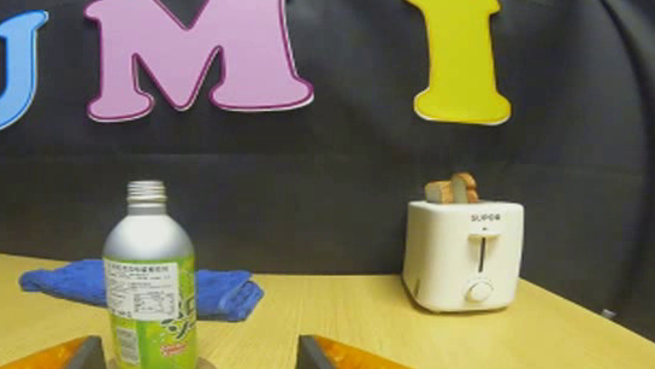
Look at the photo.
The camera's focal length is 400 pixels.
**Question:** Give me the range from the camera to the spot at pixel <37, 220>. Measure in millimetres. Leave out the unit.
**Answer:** 544

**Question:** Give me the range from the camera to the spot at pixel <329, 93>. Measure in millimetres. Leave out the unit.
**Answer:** 580

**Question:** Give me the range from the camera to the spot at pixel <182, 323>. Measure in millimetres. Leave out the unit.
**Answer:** 231

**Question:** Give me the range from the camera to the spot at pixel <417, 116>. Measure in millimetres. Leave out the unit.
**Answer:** 599

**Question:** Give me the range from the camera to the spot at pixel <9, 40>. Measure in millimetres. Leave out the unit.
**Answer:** 493

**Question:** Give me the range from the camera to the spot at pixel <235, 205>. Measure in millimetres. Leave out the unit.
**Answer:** 585

